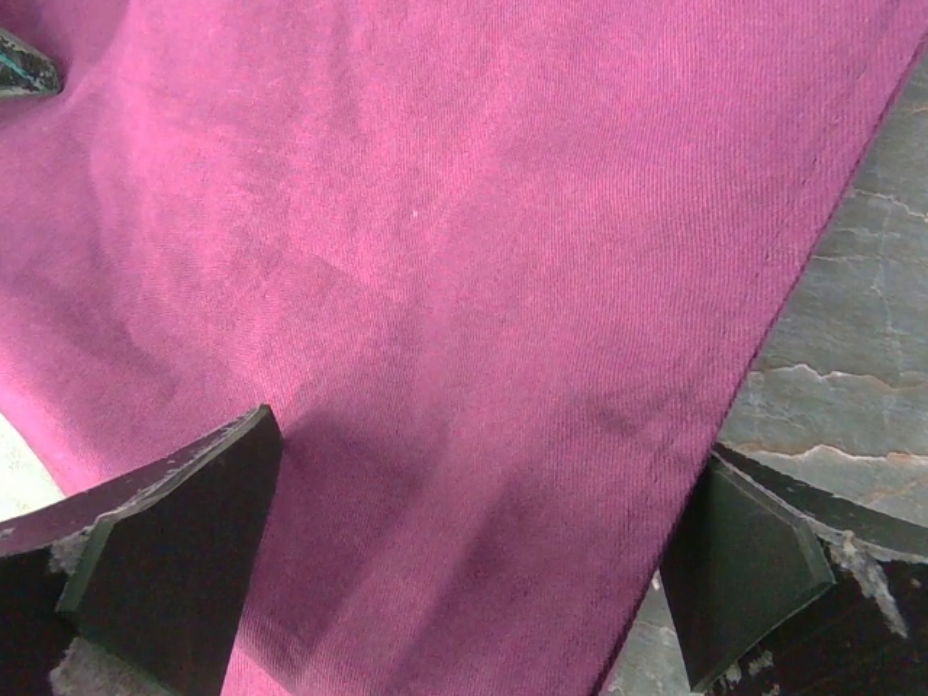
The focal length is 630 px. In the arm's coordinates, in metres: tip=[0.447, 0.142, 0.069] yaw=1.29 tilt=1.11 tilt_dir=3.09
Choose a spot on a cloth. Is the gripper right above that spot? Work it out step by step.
Cloth: pixel (434, 224)
Spot straight below the gripper: (452, 420)
Gap right in the picture ~ -0.001 m
Gap up in the picture ~ 0.047 m
Picture right, in the arm's axes = (cos(yaw), sin(yaw)) = (cos(1.29), sin(1.29)) = (0.277, 0.961)
Picture up, in the arm's axes = (-sin(yaw), cos(yaw)) = (-0.961, 0.277)
Move = gap right * picture right + gap up * picture up = -0.001 * (0.277, 0.961) + 0.047 * (-0.961, 0.277) = (-0.045, 0.012) m
Target = tip + move = (0.447, 0.142) + (-0.045, 0.012) = (0.402, 0.154) m
Distance to move = sqrt((-0.045)**2 + 0.012**2) = 0.047 m
Lined up (within 0.02 m)? 0.047 >= 0.02, so no
